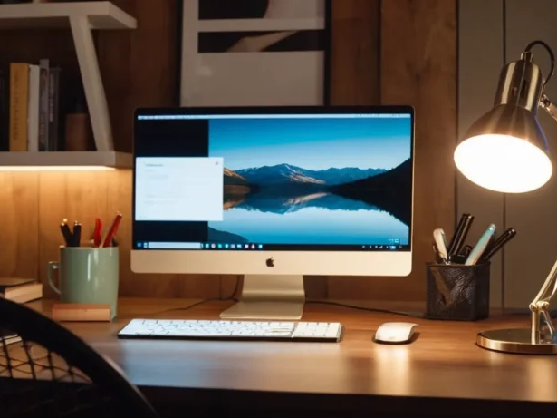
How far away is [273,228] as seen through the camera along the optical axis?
5.57 ft

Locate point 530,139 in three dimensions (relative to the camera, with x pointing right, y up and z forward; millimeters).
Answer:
(392, 109, 1235)

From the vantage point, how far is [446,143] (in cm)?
190

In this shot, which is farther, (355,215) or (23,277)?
(23,277)

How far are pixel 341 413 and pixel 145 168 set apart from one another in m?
0.73

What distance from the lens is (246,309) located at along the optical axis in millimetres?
1677

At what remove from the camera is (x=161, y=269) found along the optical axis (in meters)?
1.72

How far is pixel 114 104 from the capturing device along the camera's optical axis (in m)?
2.05

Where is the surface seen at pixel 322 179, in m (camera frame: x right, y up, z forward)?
(0.09, 0.06, 1.69)

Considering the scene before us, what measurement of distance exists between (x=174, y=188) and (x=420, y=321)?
60cm

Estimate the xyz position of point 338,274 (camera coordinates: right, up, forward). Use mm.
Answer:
(126, -138, 1669)

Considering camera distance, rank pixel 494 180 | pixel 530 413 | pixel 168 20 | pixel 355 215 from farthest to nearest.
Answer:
pixel 168 20 > pixel 355 215 > pixel 494 180 > pixel 530 413

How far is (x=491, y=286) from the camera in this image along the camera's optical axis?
188 cm

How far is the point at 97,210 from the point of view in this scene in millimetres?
2034

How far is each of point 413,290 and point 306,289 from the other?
26 centimetres

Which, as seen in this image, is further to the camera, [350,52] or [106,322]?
[350,52]

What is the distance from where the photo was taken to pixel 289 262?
1687 millimetres

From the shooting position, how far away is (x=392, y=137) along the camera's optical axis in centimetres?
168

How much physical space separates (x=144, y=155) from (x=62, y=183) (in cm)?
42

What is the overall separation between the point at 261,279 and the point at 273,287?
0.03 metres

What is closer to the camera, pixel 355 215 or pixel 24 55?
pixel 355 215

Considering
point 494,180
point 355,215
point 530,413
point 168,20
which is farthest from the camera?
point 168,20

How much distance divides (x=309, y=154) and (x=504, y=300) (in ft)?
1.96
